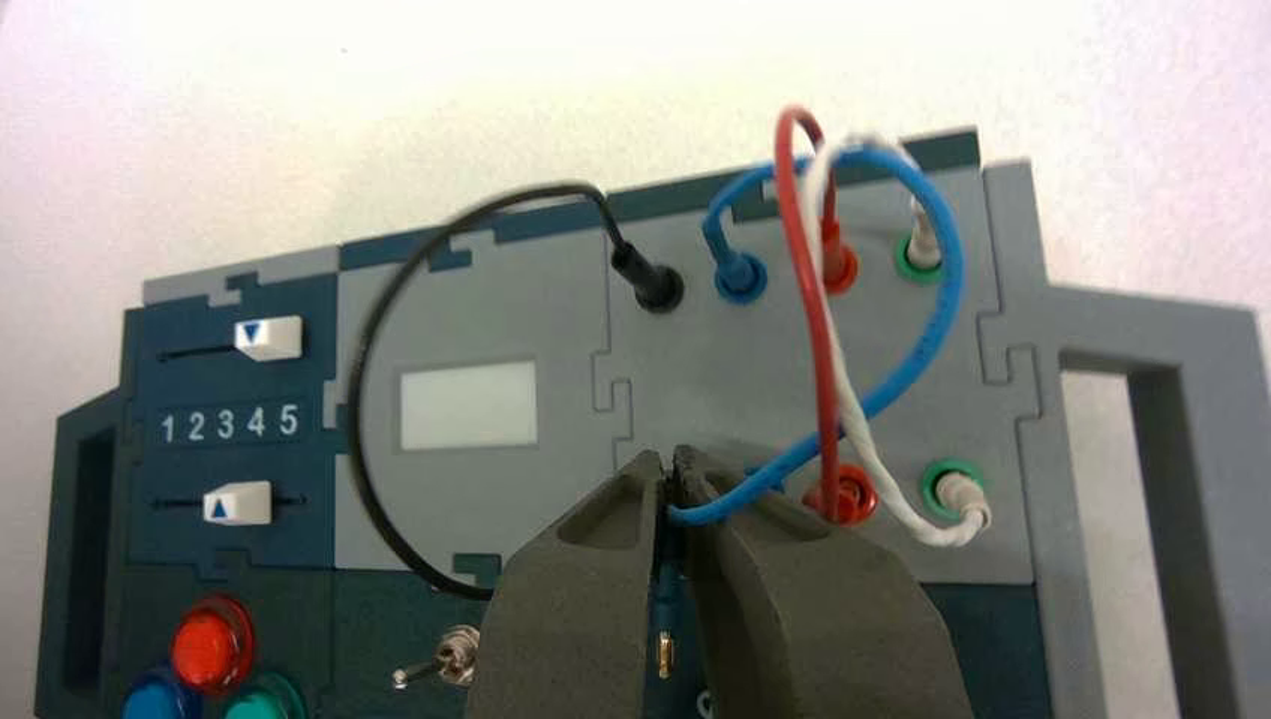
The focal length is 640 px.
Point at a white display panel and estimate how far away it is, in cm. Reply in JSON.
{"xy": [468, 403], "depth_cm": 19.7}
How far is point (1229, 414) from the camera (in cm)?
13.5
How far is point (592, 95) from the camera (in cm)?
29.5
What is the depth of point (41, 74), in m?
0.443
